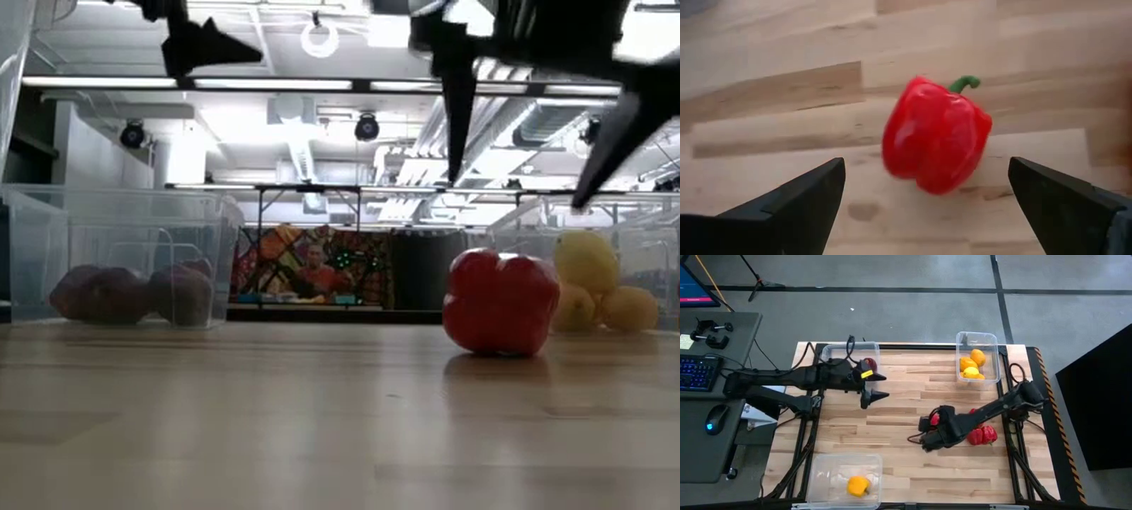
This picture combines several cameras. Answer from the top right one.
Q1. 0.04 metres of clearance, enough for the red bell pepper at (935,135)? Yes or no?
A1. no

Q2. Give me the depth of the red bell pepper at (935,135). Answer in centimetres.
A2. 16.1

